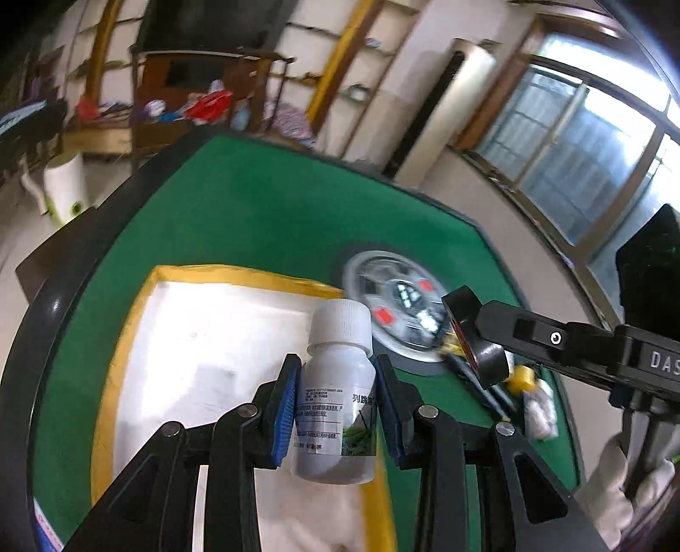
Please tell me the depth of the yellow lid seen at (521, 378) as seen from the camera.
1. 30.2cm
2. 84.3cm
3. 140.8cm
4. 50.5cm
1. 30.2cm
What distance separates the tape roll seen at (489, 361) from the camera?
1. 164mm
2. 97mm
2. 97mm
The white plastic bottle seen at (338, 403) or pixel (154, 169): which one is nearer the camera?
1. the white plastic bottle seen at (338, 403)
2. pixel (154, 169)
1. the white plastic bottle seen at (338, 403)
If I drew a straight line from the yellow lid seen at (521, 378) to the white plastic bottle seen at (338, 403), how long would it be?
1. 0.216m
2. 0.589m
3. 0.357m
3. 0.357m
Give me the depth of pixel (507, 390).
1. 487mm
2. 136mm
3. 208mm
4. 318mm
4. 318mm
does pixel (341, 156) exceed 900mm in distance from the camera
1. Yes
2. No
1. Yes
